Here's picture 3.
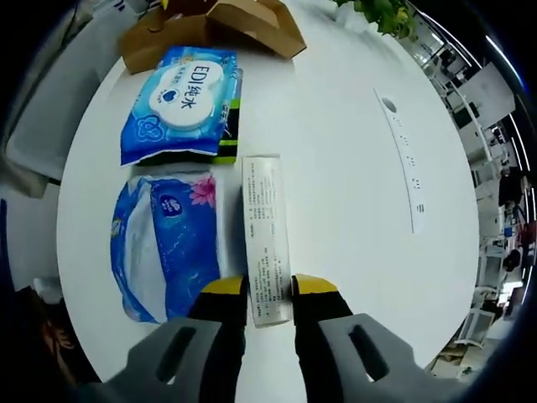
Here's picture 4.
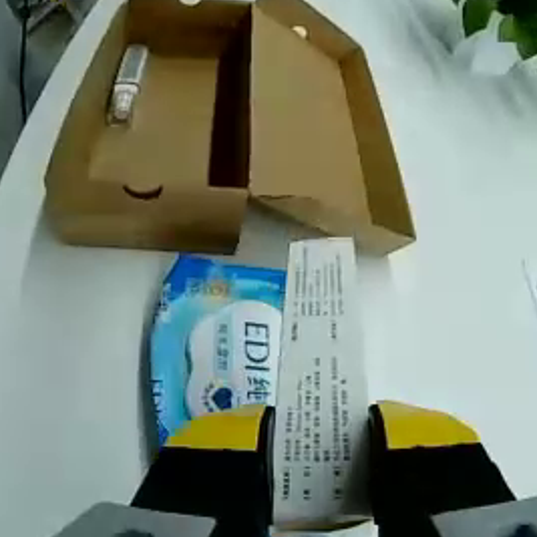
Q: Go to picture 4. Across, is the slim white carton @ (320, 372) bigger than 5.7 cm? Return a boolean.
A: False
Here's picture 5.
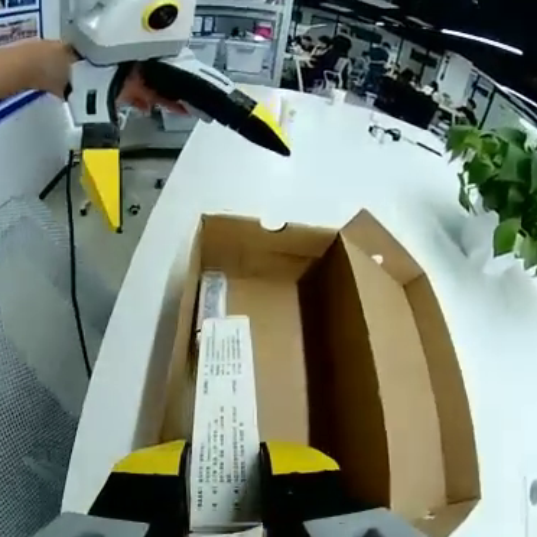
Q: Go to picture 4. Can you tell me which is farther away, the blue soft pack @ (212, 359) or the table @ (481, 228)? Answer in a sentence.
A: For the blue soft pack @ (212, 359) versus the table @ (481, 228), the deeper object is the table.
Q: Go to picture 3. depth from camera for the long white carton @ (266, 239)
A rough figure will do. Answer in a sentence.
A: The long white carton @ (266, 239) is at a depth of 11 cm.
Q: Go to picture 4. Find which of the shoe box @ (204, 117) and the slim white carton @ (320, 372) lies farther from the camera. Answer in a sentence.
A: Measured from the camera, the farther of the shoe box @ (204, 117) and the slim white carton @ (320, 372) is the shoe box.
